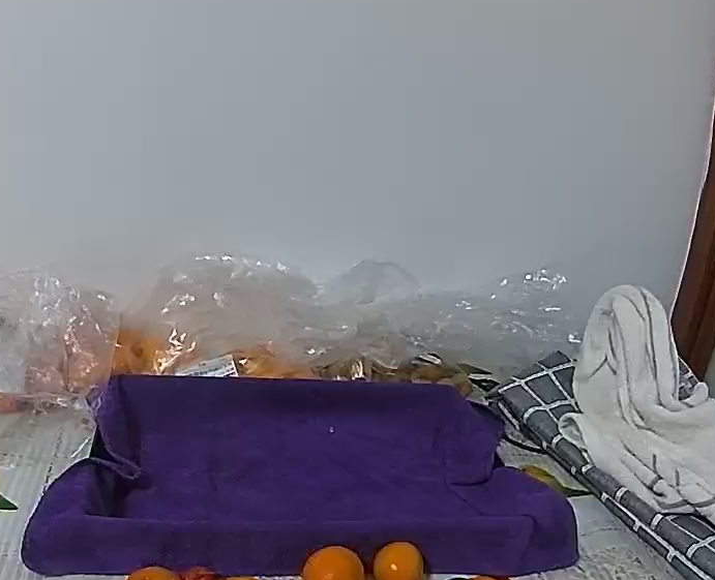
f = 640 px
- The spot at pixel (444, 49) is how far from the camera?
- 64.1 centimetres
- The spot at pixel (706, 124) is how far from the camera?
- 74.2 centimetres
- The spot at pixel (484, 304) is how far from the camera?
- 62.4 centimetres
- The spot at pixel (97, 371) is how far from the camera?
- 54.6 centimetres
- The spot at pixel (352, 64) is how far from the camera?
- 62.7 centimetres
